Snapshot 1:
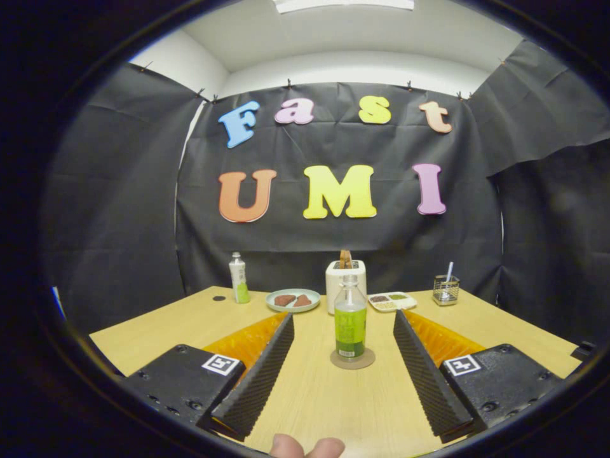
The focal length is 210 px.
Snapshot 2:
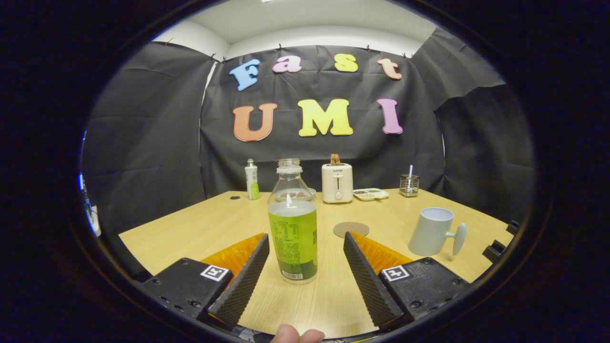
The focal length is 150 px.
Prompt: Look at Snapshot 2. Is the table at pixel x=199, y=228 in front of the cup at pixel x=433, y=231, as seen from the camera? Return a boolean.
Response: false

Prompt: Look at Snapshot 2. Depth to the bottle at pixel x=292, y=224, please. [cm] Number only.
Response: 14.7

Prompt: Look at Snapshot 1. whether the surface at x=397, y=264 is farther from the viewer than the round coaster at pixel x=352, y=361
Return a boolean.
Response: true

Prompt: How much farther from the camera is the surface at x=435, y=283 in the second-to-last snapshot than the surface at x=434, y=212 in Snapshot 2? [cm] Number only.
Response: 35.1

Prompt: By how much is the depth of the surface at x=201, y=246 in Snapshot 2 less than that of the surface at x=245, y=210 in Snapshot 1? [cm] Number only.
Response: 73.2

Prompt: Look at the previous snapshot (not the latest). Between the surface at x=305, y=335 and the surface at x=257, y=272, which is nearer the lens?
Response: surface at x=305, y=335

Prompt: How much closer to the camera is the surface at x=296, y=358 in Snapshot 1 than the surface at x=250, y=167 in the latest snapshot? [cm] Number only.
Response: 31.8

